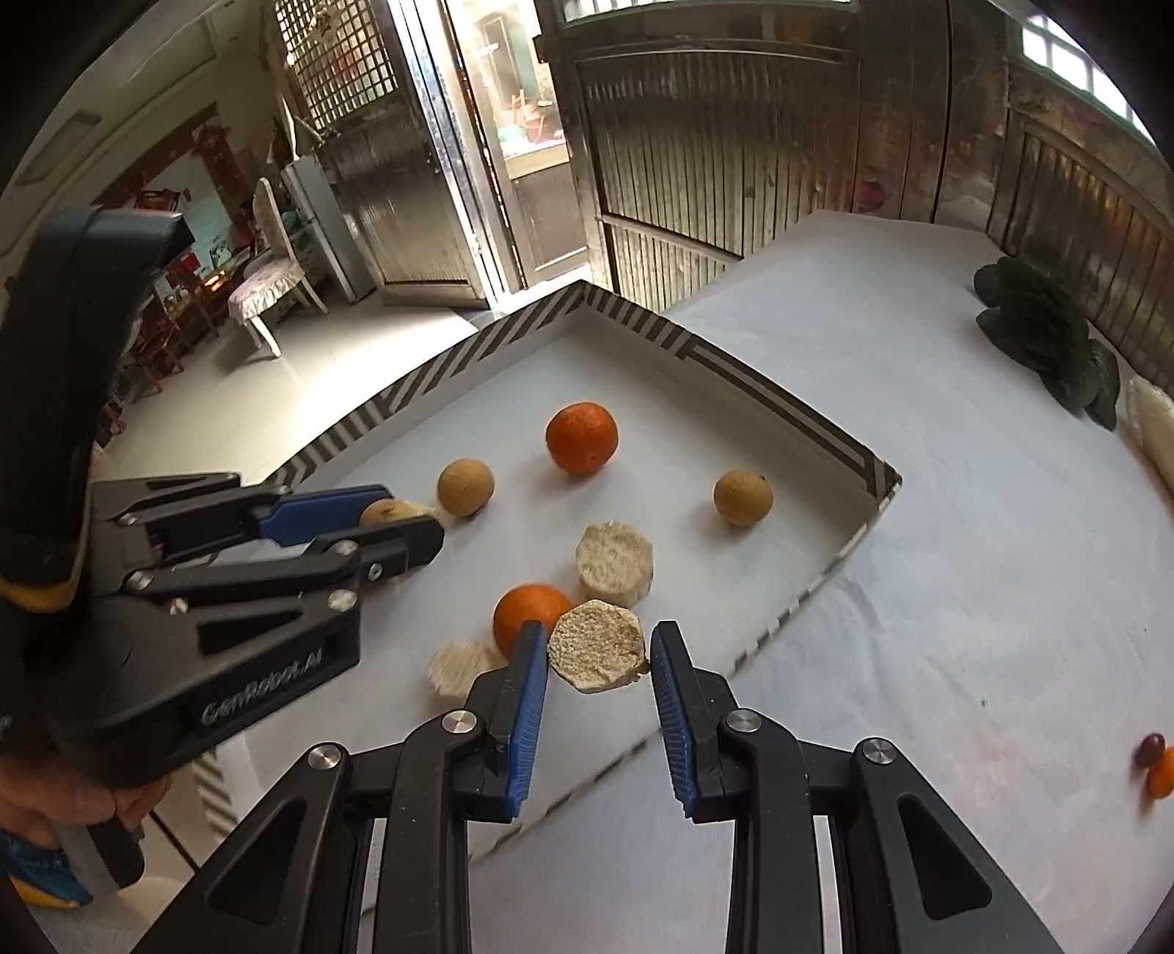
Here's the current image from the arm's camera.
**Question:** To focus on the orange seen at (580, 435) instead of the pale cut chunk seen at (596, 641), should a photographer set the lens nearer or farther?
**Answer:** farther

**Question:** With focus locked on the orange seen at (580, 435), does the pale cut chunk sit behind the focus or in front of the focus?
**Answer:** in front of the focus

